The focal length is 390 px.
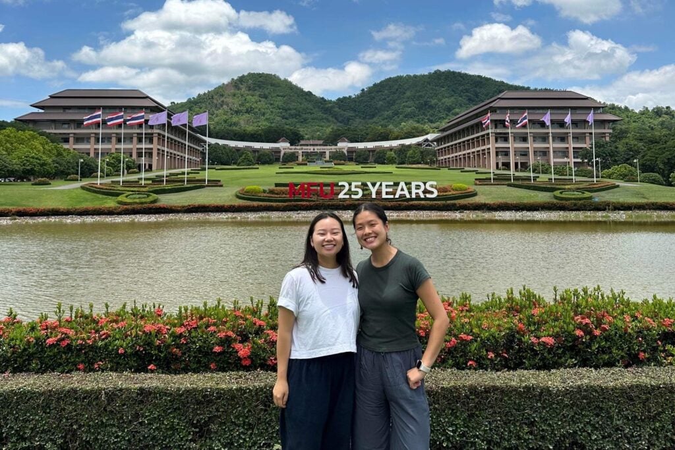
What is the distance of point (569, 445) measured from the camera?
3008 mm

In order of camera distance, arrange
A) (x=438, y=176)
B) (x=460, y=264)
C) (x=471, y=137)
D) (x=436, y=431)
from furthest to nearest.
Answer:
(x=471, y=137)
(x=438, y=176)
(x=460, y=264)
(x=436, y=431)

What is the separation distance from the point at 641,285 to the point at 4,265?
56.9 feet

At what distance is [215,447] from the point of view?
9.70ft

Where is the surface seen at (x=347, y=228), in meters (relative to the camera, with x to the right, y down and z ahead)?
(0.63, 0.25, 24.19)

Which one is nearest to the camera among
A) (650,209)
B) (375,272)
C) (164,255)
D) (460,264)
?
(375,272)

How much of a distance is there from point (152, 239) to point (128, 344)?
629 inches

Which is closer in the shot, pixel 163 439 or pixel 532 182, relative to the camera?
pixel 163 439

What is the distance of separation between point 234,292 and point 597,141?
7542 cm

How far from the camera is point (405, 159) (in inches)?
3120

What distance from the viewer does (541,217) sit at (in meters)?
29.0

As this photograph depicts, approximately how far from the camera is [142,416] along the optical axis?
296cm

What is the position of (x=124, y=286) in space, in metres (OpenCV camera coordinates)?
(-5.01, 1.46, 9.20)

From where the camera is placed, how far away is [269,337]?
3.71 metres

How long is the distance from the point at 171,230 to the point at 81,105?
63.3 metres

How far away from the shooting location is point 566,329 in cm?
380

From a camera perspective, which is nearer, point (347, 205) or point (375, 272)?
point (375, 272)

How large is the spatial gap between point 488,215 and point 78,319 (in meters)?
29.4

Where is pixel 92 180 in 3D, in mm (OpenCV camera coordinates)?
(-30250, -5455, 48219)

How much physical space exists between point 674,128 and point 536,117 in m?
35.4

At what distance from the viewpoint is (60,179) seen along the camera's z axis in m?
50.6

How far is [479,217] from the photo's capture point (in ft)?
96.3

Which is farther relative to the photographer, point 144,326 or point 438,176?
point 438,176
